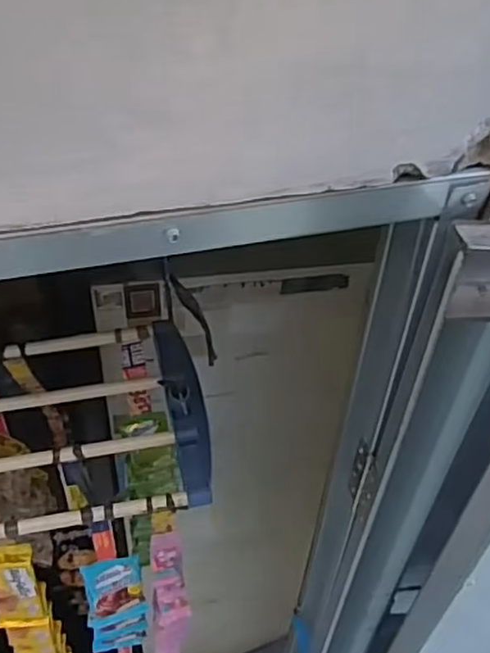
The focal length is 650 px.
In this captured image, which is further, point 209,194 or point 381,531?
point 381,531

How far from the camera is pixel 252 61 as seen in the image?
384 millimetres

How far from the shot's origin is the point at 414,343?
58.6 cm

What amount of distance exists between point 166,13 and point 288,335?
0.799 metres

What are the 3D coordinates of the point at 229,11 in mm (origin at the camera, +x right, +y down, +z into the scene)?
(-9, -164, 367)

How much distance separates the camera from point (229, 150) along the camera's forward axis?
1.344 ft

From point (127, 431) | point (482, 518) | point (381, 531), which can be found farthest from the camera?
point (127, 431)

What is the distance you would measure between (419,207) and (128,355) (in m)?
0.452

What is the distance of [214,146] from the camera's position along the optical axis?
0.407m

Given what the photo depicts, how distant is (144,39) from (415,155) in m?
0.196

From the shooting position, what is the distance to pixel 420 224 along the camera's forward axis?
54.7cm

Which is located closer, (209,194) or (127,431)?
(209,194)

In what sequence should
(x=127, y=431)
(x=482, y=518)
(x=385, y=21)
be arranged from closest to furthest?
(x=385, y=21) < (x=482, y=518) < (x=127, y=431)

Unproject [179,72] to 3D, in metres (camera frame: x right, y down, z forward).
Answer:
(-0.038, -0.138, 0.379)

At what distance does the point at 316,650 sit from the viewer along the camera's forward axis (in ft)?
3.394

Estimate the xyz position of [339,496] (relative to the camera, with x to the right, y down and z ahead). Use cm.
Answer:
(12.2, 22.4, 83.5)

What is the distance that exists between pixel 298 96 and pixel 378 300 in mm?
276

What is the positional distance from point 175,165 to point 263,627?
6.232ft

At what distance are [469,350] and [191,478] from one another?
0.340 meters

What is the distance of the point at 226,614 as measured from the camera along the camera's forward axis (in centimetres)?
196.3

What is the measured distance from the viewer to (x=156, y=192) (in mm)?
415

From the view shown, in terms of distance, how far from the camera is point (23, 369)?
2.773ft
